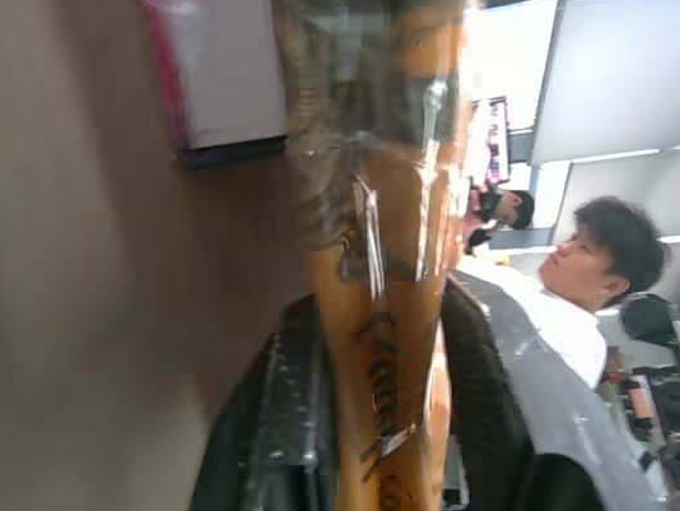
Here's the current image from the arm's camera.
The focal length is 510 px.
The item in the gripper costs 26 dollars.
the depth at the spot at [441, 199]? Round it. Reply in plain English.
3 inches or so.

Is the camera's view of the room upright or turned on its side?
The view of the room is turned on its side.

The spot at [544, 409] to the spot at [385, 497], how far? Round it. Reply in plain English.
Around 2 inches, point to point.

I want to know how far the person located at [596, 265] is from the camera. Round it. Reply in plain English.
About 37 inches from the camera.

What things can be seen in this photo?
There are black gripper fingers, a shiny orange-brown object with dark markings, a white item with a pink edge, a brown surface, and people in a bright room.

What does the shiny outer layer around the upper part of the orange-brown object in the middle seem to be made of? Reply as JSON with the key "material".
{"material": "clear plastic"}

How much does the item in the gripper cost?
The item in the gripper costs 26 dollars.

